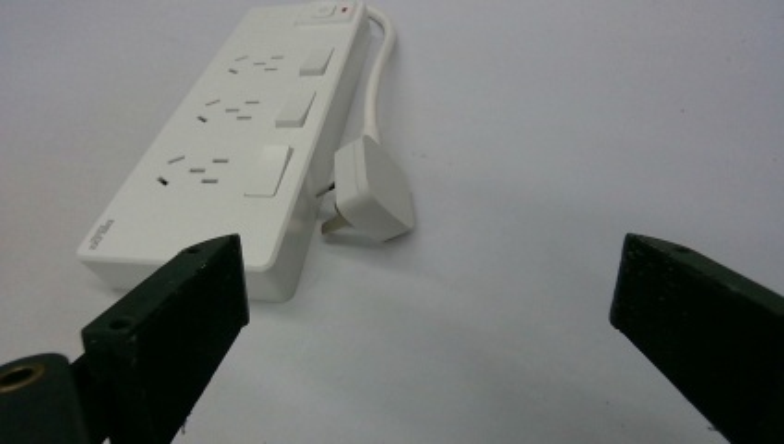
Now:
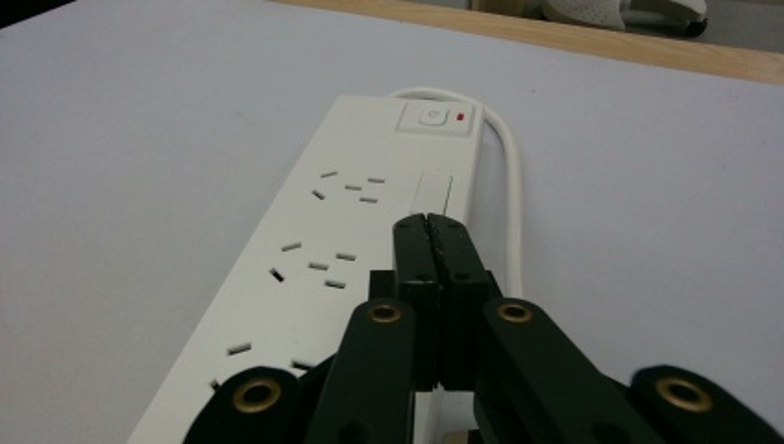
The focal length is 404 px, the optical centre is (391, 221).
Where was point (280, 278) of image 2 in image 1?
[204, 120]
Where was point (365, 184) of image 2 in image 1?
[268, 60]
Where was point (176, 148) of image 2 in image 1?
[120, 69]
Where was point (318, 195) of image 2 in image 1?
[233, 71]
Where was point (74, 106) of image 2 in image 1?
[21, 48]
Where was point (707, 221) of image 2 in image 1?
[529, 65]
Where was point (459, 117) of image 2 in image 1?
[343, 10]
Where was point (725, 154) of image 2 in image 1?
[553, 23]
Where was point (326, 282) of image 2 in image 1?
[237, 117]
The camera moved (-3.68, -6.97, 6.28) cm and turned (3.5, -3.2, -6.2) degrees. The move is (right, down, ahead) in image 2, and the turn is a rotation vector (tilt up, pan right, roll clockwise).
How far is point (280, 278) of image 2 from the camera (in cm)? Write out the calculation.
In image 1: (204, 120)
Lens distortion: small
With the camera's turn undone = (204, 120) rotated by (-3.5, 3.2, 6.2) degrees = (243, 130)
Shift in y = 130 - 278 = -148 px
Pixels from centre = 130 - 221 = -91 px
Depth = (focal length · move down - pixels from centre · move ahead) / shift = (404 · (-6.97) - (-91) · 6.28) / (-148) = (-2815.88 - (-571.48)) / (-148) = -2244.4 / (-148) = 15.2 cm
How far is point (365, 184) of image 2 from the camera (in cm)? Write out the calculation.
In image 1: (268, 60)
Lens distortion: small
With the camera's turn undone = (268, 60) rotated by (-3.5, 3.2, 6.2) degrees = (311, 79)
Shift in y = 79 - 184 = -105 px
Pixels from centre = 79 - 221 = -142 px
Depth = (focal length · move down - pixels from centre · move ahead) / shift = (404 · (-6.97) - (-142) · 6.28) / (-105) = (-2815.88 - (-891.76)) / (-105) = -1924.12 / (-105) = 18.3 cm
